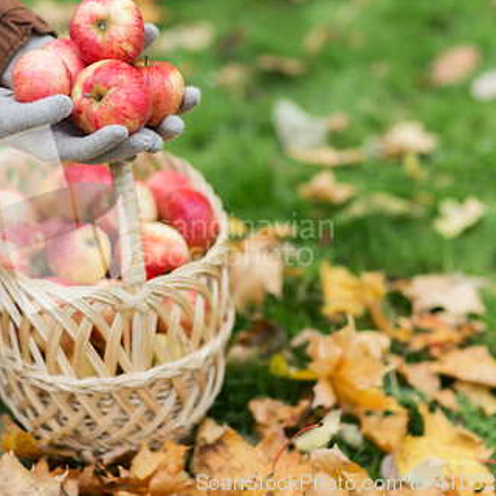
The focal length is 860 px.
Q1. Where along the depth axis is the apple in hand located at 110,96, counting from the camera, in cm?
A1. The apple in hand located at 110,96 has a depth from the camera of 78.0 centimetres.

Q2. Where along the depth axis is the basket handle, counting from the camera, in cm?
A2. The basket handle has a depth from the camera of 80.6 centimetres.

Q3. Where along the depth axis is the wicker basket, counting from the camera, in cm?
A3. The wicker basket has a depth from the camera of 83.7 centimetres.

